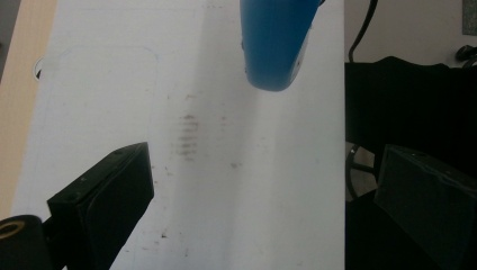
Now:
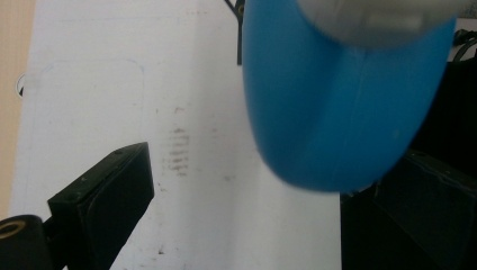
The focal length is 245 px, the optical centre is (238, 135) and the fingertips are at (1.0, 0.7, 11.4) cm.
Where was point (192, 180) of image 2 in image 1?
[199, 165]
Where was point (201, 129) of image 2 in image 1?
[211, 117]
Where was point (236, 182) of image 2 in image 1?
[243, 170]
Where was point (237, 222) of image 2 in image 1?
[241, 209]
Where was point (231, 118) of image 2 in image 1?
[239, 107]
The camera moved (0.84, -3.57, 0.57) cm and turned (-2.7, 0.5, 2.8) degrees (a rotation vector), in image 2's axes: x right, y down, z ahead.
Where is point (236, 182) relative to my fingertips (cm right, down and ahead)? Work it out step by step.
In image 1: (243, 170)
Lens distortion: small
Corrected for the turn = (243, 170) rotated by (2.7, -0.5, -2.8) degrees = (242, 158)
Shift in y = 158 − 182 = -24 px
Pixels from centre = 158 − 135 = 23 px
Depth = (focal length × move down − pixels from centre × move ahead) ÷ shift = (245 × (-3.57) − 23 × 0.57) ÷ (-24) = (-874.65 − 13.11) ÷ (-24) = -887.76 ÷ (-24) = 37.0 cm
Right of the camera = (x − centre x) × depth ÷ focal length = (236 − 238) × 37.0 ÷ 245 = -0.3 cm
Down from the camera = (y − centre y) × depth ÷ focal length = (182 − 135) × 37.0 ÷ 245 = 7.1 cm
From the fingertips = (right, down, depth) − fingertips = (-0.3, 7.1, 37.0) − (1.0, 0.7, 11.4) = (-1.3, 6.4, 25.6) cm
Between the fingers? no
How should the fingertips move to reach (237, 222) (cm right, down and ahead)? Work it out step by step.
In image 1: (241, 209)
Lens distortion: small
Corrected for the turn = (241, 209) rotated by (2.7, -0.5, -2.8) degrees = (242, 196)
Shift in y = 196 − 222 = -26 px
Pixels from centre = 196 − 135 = 61 px
Depth = (focal length × move down − pixels from centre × move ahead) ÷ shift = (245 × (-3.57) − 61 × 0.57) ÷ (-26) = (-874.65 − 34.77) ÷ (-26) = -909.42 ÷ (-26) = 35.0 cm
Right of the camera = (x − centre x) × depth ÷ focal length = (237 − 238) × 35.0 ÷ 245 = -0.1 cm
Down from the camera = (y − centre y) × depth ÷ focal length = (222 − 135) × 35.0 ÷ 245 = 12.4 cm
From the fingertips = (right, down, depth) − fingertips = (-0.1, 12.4, 35.0) − (1.0, 0.7, 11.4) = (-1.1, 11.7, 23.6) cm
Between the fingers? no
